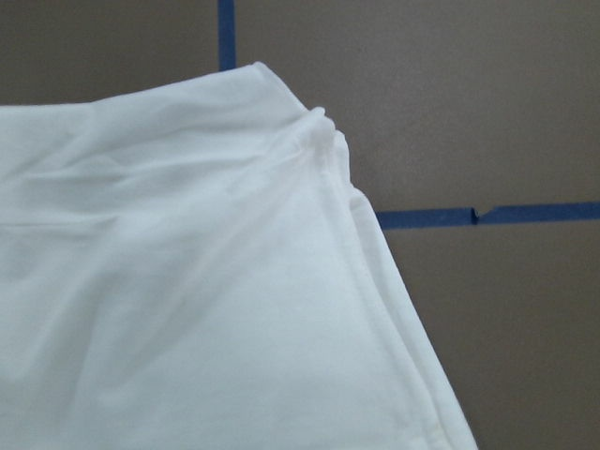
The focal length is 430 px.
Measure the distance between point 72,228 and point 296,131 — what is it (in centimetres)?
11.9

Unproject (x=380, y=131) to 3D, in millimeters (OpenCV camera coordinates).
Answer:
(43, -50, 238)

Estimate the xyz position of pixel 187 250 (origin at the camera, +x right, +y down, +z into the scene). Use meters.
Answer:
(-0.053, 0.013, 0.201)

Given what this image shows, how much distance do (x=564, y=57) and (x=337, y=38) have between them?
136mm

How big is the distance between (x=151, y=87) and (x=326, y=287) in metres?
0.15

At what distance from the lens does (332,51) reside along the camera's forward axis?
254mm

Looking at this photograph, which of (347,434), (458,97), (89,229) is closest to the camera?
(347,434)

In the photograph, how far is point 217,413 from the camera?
0.18 m

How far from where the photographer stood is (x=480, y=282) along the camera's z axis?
214 mm

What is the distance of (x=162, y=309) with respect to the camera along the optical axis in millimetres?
196

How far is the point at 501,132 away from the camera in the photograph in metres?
0.24

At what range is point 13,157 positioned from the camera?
0.695 ft

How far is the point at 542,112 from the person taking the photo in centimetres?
24.5

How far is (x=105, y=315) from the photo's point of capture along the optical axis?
194 millimetres

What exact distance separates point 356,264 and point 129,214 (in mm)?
112

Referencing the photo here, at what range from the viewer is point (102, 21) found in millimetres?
254

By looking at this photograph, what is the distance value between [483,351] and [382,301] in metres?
0.05

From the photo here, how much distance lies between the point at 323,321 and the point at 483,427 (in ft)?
0.28

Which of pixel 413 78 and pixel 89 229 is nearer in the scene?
pixel 89 229

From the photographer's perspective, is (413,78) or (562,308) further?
(413,78)

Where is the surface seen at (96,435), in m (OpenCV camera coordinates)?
(-0.086, 0.089, 0.182)

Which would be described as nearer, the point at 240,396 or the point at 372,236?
the point at 240,396

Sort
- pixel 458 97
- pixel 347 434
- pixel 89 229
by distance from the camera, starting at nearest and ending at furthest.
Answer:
pixel 347 434, pixel 89 229, pixel 458 97
